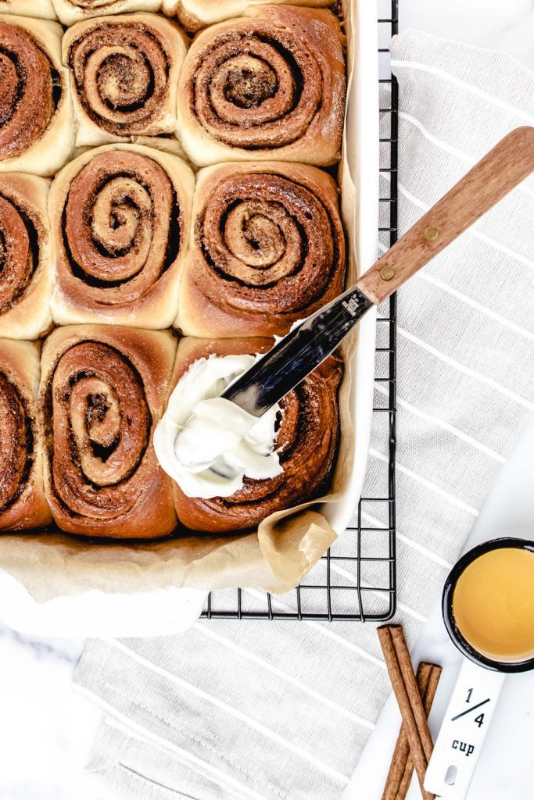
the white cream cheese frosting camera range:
44.6 centimetres.
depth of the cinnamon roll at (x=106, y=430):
47.7 centimetres.
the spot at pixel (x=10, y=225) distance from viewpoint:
48.1 centimetres.
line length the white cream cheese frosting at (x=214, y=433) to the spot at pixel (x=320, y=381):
5.6 centimetres.
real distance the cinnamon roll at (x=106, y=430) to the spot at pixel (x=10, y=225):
9.8 centimetres.
